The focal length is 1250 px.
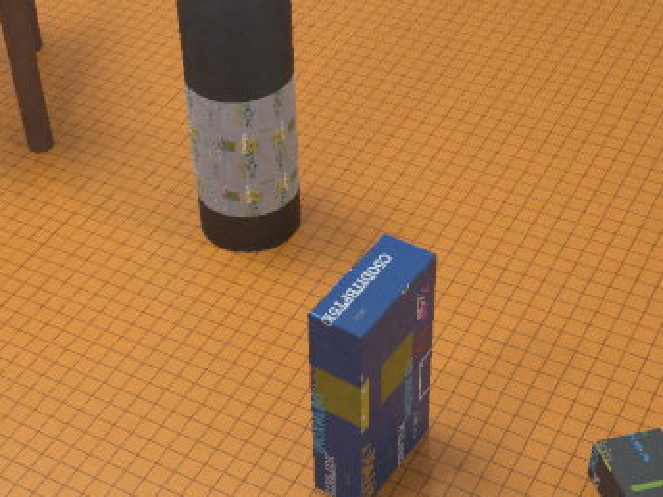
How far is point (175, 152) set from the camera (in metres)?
1.171

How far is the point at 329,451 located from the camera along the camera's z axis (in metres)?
0.838

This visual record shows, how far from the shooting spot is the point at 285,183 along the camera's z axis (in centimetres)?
103.2

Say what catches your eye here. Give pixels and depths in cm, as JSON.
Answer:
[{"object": "bottle", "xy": [239, 77], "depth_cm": 94.5}, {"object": "box", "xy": [371, 369], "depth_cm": 77.8}]

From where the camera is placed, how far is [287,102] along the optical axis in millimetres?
987

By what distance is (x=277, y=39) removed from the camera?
941 mm

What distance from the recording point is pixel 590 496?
87.0cm

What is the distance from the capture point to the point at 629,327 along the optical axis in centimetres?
99.0
